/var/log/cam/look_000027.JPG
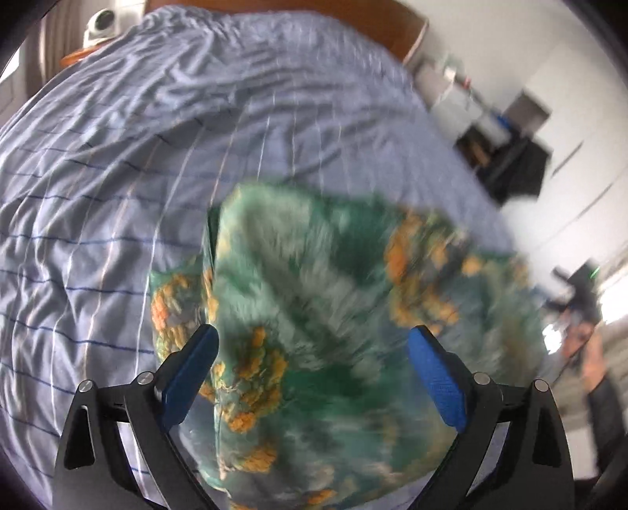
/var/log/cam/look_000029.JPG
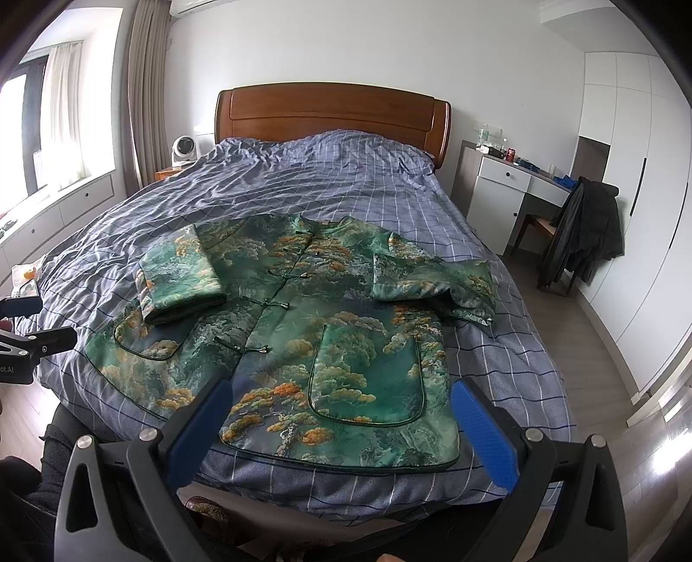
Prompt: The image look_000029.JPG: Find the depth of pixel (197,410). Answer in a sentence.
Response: The distance from the camera to pixel (197,410) is 0.080m.

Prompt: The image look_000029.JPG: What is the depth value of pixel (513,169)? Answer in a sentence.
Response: Along the camera's viewing axis, pixel (513,169) is 1.399m out.

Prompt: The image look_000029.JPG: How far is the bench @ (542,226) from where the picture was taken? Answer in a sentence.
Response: Along the camera's viewing axis, the bench @ (542,226) is 1.581m out.

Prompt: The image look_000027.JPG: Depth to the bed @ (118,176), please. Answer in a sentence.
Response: By my estimate, the bed @ (118,176) is 0.192m from the camera.

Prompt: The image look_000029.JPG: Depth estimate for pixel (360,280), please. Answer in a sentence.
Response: Relative to the camera, pixel (360,280) sits at a depth of 0.506m.

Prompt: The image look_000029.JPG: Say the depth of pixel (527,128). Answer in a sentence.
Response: Pixel (527,128) sits 1.526m from the camera.

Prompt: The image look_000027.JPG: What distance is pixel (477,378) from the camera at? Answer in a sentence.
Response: The photo places pixel (477,378) at a depth of 0.062m.

